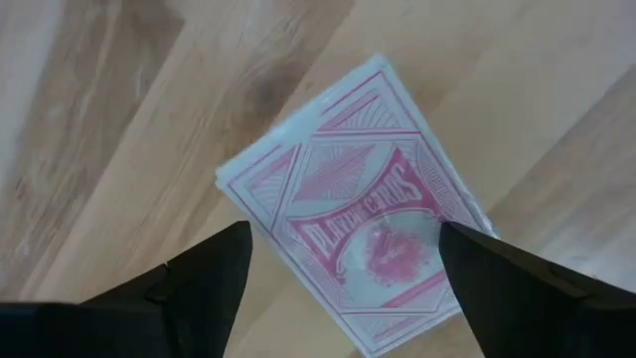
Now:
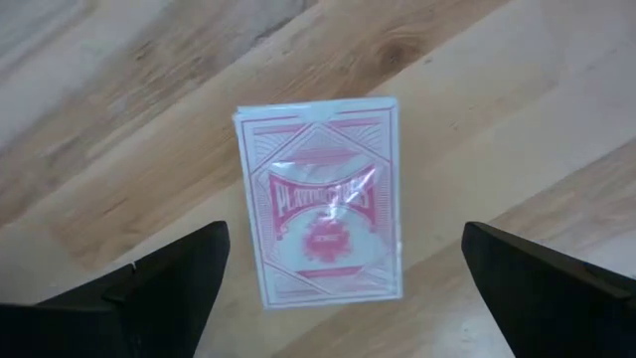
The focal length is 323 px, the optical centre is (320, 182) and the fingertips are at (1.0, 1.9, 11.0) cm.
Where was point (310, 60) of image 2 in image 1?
[180, 135]
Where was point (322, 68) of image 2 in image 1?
[196, 139]
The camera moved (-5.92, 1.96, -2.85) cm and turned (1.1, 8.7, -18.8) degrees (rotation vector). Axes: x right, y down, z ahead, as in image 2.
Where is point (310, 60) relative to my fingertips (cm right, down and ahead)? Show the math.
Same point in image 1: (180, 135)
Lens distortion: small
Corrected for the turn = (180, 135) rotated by (-1.1, -8.7, 18.8) degrees = (143, 84)
Parallax in x = 143 − 310 = -167 px
Pixels from centre = 143 − 320 = -177 px
Depth = (focal length × move right − pixels from centre × move ahead) / parallax = (323 × (-5.92) − (-177) × (-2.85)) / (-167) = (-1912.16 − 504.45) / (-167) = -2416.61 / (-167) = 14.5 cm
Right of the camera = (x − centre x) × depth / focal length = (310 − 320) × 14.5 / 323 = -0.4 cm
Down from the camera = (y − centre y) × depth / focal length = (60 − 182) × 14.5 / 323 = -5.5 cm
Offset = (right, down, depth) − fingertips = (-0.4, -5.5, 14.5) − (1.0, 1.9, 11.0) = (-1.4, -7.4, 3.5) cm
Between the fingers? no
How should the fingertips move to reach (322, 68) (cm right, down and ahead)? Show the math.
Same point in image 1: (196, 139)
Lens distortion: small
Corrected for the turn = (196, 139) rotated by (-1.1, -8.7, 18.8) degrees = (159, 94)
Parallax in x = 159 − 322 = -163 px
Pixels from centre = 159 − 320 = -161 px
Depth = (focal length × move right − pixels from centre × move ahead) / parallax = (323 × (-5.92) − (-161) × (-2.85)) / (-163) = (-1912.16 − 458.85) / (-163) = -2371.01 / (-163) = 14.5 cm
Right of the camera = (x − centre x) × depth / focal length = (322 − 320) × 14.5 / 323 = 0.1 cm
Down from the camera = (y − centre y) × depth / focal length = (68 − 182) × 14.5 / 323 = -5.1 cm
Offset = (right, down, depth) − fingertips = (0.1, -5.1, 14.5) − (1.0, 1.9, 11.0) = (-0.9, -7.0, 3.5) cm
Between the fingers? no
